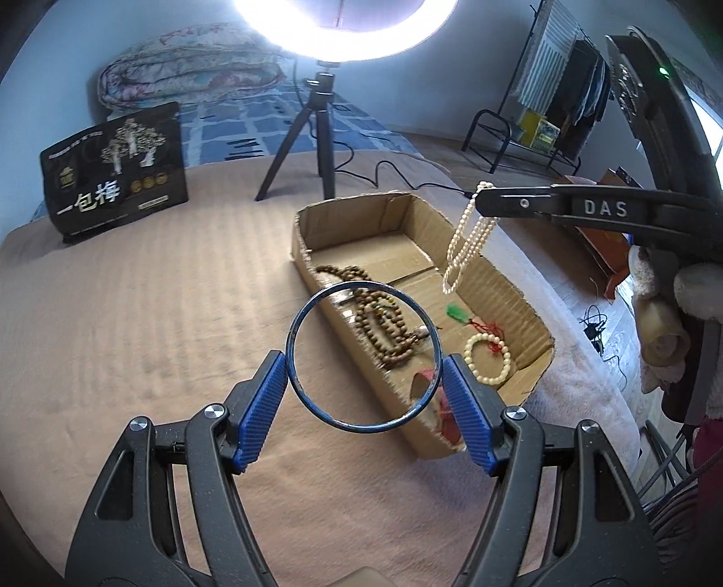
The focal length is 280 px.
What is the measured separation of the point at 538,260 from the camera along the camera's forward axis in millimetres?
1067

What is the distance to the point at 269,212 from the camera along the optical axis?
14.24 inches

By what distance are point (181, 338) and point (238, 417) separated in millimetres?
200

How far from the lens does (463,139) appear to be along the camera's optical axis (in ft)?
6.425

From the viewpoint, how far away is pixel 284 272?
29.9 centimetres

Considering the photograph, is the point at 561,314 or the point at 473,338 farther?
the point at 561,314

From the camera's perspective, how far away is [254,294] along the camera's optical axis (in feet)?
0.891

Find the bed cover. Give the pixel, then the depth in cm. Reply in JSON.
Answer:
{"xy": [135, 317], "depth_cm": 21.6}

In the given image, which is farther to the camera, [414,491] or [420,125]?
[420,125]

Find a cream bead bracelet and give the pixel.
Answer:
(491, 359)

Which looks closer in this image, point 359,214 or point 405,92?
point 359,214

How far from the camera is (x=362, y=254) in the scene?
33.2 cm

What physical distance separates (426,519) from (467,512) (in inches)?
1.57

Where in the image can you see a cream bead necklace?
(470,243)

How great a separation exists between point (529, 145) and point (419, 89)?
93.2cm

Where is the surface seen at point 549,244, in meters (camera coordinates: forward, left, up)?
(1.202, -0.962, 0.211)

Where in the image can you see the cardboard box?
[312, 252]

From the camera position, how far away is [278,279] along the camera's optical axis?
0.953 ft

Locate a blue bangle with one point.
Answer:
(294,330)

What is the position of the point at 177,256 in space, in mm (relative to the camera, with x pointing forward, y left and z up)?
(278, 222, 35)

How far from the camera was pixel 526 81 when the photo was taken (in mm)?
1210
